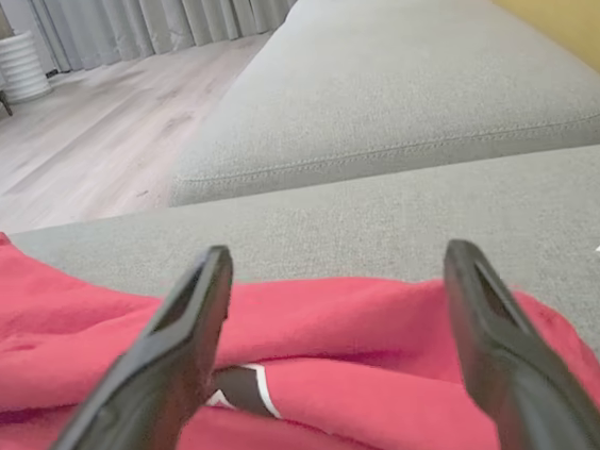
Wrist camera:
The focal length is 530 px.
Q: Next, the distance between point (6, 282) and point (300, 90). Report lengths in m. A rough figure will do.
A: 0.46 meters
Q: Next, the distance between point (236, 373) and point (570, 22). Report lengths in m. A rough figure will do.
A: 0.79 meters
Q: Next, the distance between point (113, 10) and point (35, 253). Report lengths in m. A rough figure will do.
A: 3.64 meters
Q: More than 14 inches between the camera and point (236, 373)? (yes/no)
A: no
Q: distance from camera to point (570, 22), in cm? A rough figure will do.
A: 76 centimeters
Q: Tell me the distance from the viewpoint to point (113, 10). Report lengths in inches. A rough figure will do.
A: 141 inches
